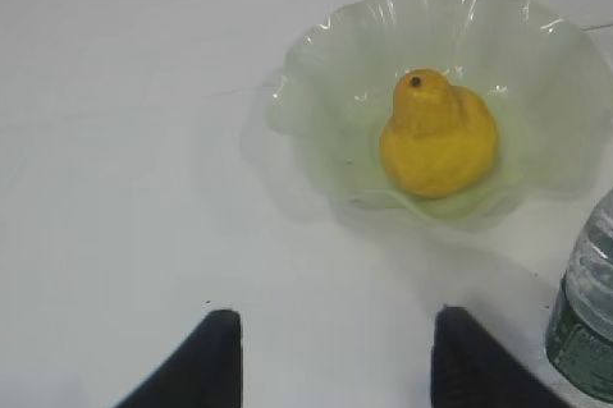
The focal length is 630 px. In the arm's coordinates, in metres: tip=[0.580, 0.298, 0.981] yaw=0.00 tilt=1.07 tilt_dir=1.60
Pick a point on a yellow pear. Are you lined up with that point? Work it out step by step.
Yellow pear: at (435, 134)
Going straight down, the gripper lands: below the picture
Error right in the picture ~ 0.053 m
Error up in the picture ~ 0.209 m
Picture right, in the arm's axes = (cos(yaw), sin(yaw)) = (cos(0.00), sin(0.00)) = (1.000, 0.000)
Picture up, in the arm's axes = (-sin(yaw), cos(yaw)) = (0.000, 1.000)
Move = error right * picture right + error up * picture up = 0.053 * (1.000, 0.000) + 0.209 * (0.000, 1.000) = (0.053, 0.209) m
New position = tip + move = (0.580, 0.298) + (0.053, 0.209) = (0.633, 0.507) m
Distance to move = sqrt(0.053**2 + 0.209**2) = 0.216 m
Lined up (within 0.02 m)? 0.216 >= 0.02, so no
